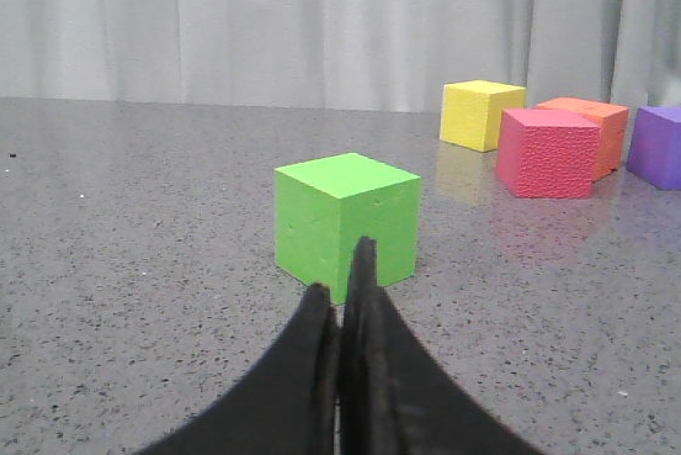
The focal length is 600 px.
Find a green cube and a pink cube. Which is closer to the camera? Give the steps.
Green cube: at (333, 200), depth: about 30.4 cm
Pink cube: at (549, 147), depth: about 47.4 cm
Comparison: 30.4 < 47.4
Answer: green cube
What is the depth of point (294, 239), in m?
0.339
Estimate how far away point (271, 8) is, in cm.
74.1
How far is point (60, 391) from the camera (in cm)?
25.0
